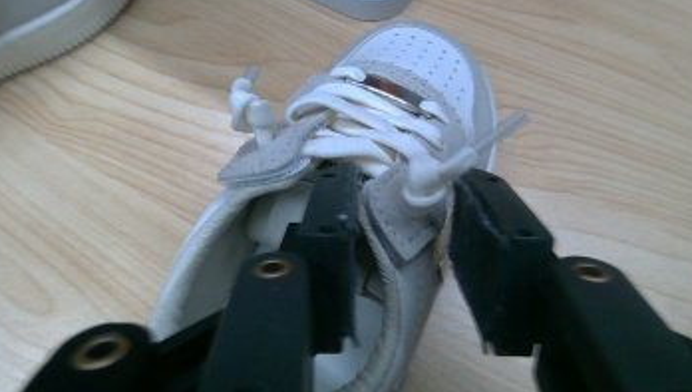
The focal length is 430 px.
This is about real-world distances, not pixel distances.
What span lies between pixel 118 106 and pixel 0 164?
47 millimetres

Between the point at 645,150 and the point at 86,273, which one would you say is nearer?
the point at 86,273

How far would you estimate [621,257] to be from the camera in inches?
6.15

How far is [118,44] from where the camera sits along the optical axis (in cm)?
20.2

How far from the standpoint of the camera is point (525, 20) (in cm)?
20.9

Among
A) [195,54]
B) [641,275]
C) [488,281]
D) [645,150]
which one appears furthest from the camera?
[195,54]

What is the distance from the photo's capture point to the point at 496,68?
196 mm

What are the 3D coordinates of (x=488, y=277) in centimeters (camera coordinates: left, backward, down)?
(-2.5, -7.5, 1.4)

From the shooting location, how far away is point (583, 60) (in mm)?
198

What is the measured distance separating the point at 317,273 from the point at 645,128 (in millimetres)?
180

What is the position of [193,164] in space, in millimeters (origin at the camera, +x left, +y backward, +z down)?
(60, -175, -13)

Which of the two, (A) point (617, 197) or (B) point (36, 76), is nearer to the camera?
(A) point (617, 197)

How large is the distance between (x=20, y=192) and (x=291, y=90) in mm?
111

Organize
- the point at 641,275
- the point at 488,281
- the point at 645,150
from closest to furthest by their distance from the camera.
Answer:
the point at 488,281 → the point at 641,275 → the point at 645,150

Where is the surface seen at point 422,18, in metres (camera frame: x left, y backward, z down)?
(-0.038, -0.210, -0.088)

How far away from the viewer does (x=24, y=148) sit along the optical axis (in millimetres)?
178

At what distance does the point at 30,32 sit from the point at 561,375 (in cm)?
22.2

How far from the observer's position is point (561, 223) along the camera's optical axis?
0.162 meters

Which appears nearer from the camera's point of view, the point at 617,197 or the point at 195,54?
the point at 617,197

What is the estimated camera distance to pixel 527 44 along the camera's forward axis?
0.203 meters

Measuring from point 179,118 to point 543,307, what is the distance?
6.36 inches

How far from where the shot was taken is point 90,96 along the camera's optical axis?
18.9cm
